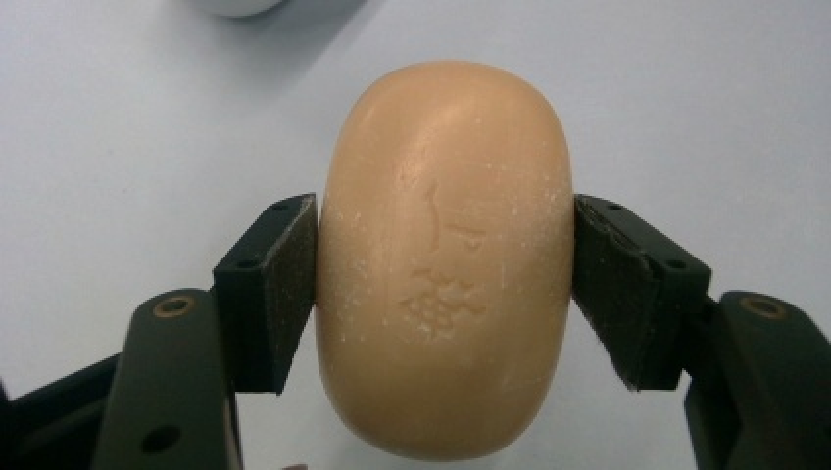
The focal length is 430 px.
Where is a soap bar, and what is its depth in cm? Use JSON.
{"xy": [445, 245], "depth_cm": 7.9}
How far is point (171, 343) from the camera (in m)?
0.062
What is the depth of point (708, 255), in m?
0.182
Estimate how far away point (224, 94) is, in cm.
20.8
